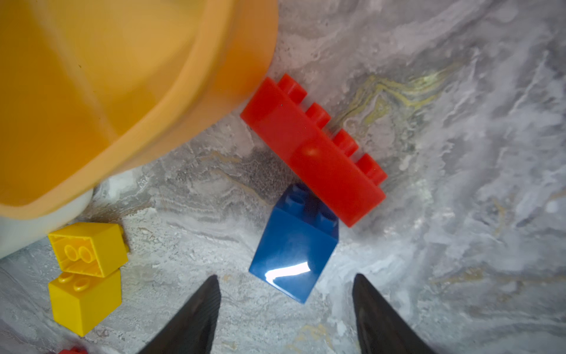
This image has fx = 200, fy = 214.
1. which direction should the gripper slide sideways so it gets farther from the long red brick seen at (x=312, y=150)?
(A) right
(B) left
(B)
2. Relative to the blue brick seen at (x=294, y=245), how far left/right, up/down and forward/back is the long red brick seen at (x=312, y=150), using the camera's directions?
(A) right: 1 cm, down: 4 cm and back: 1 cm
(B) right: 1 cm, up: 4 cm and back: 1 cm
(B)
